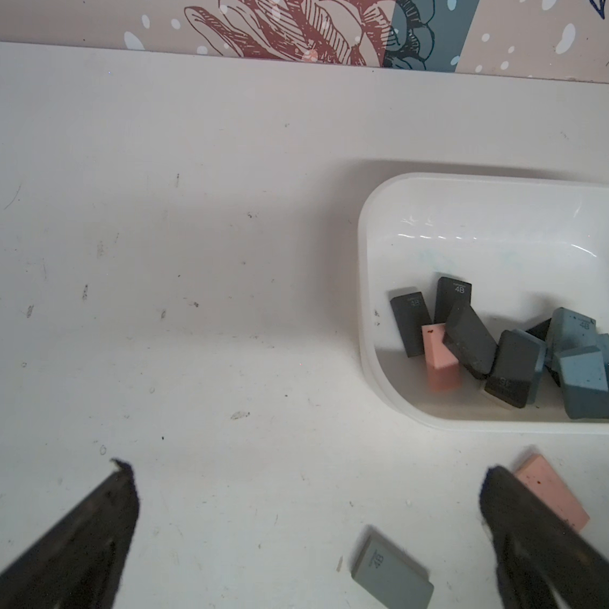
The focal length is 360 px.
<question>Moving the blue eraser at (577,363) the greatest distance sideways to touch a side border, which border, right or left, would it touch?</question>
<answer>left</answer>
<question>Camera's-eye view: which sideways move, left or right, would risk hitting the blue eraser at (577,363)?</question>
<answer>right</answer>
<question>If this photo were printed on thin paper and viewed through the back against a light, would the black eraser at (408,305) appear to the left or right of the pink eraser at (537,473)?</question>
<answer>right</answer>
<question>Sweeping sideways from the photo's centre, which direction gets you to the edge without ever passing the black eraser at (408,305), right or left?</question>
<answer>left</answer>
<question>Counting pixel columns from the left edge, does the pink eraser at (537,473) come after the middle column?</question>
<answer>yes</answer>
